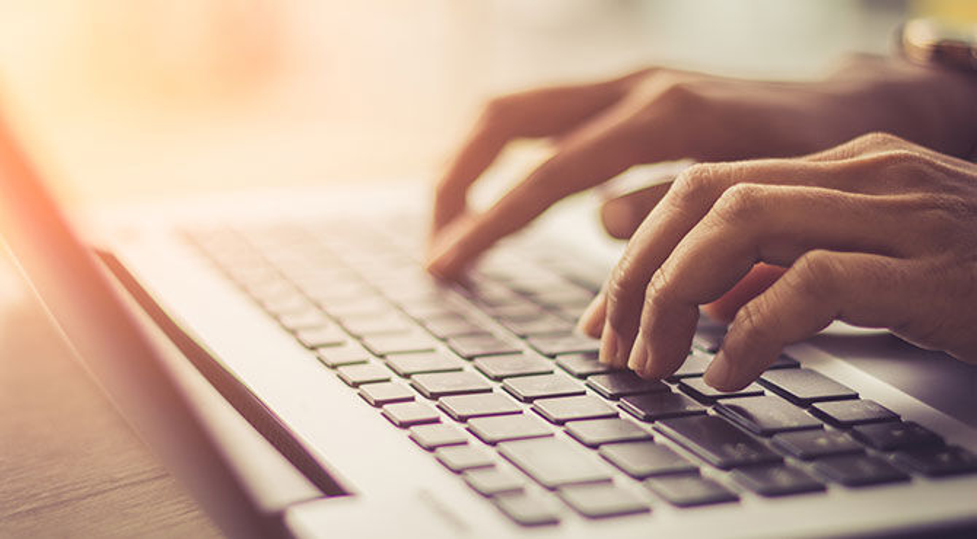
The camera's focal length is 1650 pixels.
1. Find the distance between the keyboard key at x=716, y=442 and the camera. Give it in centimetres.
Somewhere near 37.3 centimeters.
